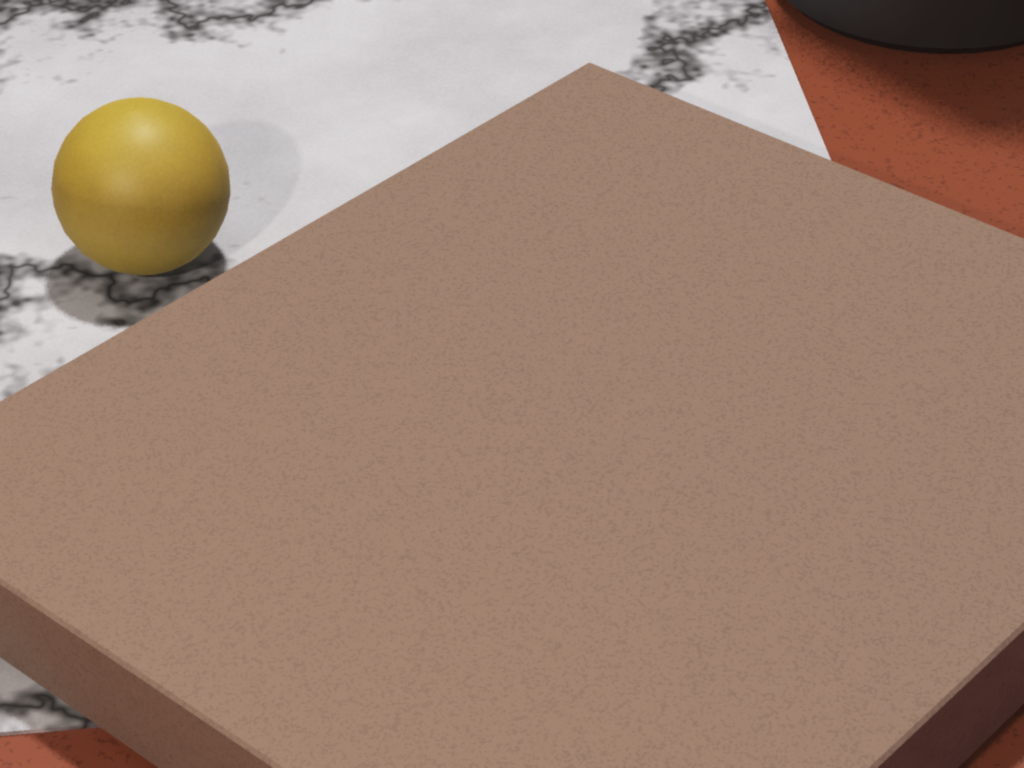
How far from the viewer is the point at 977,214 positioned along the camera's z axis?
0.65m

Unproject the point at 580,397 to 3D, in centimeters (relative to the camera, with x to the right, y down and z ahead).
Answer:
(1.5, 0.3, 54.4)

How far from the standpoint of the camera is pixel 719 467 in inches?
20.57

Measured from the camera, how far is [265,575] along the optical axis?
49.7 cm

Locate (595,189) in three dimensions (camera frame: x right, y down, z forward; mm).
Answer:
(21, -48, 614)

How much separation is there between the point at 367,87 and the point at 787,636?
0.924 ft

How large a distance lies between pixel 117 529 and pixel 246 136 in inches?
8.00

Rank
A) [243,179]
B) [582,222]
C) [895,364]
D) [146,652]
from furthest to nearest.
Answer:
[243,179], [582,222], [895,364], [146,652]

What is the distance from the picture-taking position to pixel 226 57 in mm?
724

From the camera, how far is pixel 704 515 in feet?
1.67

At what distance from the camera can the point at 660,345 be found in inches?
22.01

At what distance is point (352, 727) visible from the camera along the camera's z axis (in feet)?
1.51

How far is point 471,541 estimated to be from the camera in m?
0.50

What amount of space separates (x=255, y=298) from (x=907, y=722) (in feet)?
0.65

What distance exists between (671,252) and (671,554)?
11.2 cm

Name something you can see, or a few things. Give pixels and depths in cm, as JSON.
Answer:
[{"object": "ball", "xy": [140, 186], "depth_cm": 60.1}]

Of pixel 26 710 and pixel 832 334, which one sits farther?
pixel 832 334

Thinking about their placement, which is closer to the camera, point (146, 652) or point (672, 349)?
point (146, 652)
